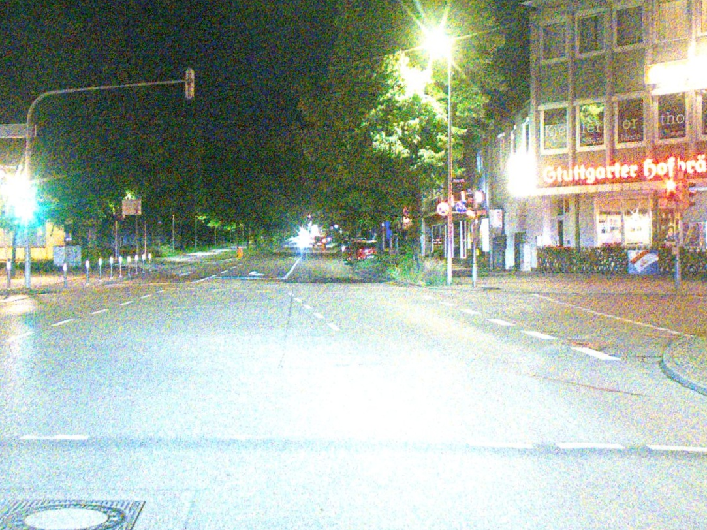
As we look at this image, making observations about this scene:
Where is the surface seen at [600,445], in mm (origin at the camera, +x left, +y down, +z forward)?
(-1874, 1303, 8166)

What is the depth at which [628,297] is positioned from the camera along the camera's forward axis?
1135 inches

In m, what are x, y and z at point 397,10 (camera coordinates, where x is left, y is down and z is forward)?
(-1.75, -9.69, 41.87)

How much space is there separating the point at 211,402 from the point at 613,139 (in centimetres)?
3105

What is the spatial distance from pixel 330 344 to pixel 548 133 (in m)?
27.0

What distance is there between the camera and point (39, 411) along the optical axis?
9.16m

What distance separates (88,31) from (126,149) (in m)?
7.66

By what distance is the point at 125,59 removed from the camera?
195 feet

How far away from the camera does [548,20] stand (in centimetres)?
4042

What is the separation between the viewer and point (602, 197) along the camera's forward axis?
136 ft

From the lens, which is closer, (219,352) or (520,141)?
(219,352)

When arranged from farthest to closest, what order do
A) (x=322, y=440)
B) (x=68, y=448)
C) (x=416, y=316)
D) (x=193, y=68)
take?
(x=193, y=68), (x=416, y=316), (x=322, y=440), (x=68, y=448)

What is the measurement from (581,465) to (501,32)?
34146 millimetres

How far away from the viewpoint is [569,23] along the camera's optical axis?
130 ft

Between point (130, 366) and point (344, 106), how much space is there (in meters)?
29.4

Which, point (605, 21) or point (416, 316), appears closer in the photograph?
point (416, 316)

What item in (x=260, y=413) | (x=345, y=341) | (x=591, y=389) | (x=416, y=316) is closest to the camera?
(x=260, y=413)

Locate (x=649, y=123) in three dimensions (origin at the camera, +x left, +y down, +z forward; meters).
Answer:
(-10.30, -4.72, 37.27)

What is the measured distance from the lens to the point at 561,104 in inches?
1573

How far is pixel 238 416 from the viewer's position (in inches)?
354

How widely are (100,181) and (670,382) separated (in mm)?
48571

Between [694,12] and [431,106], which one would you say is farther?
[431,106]

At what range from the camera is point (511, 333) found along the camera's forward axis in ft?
59.0
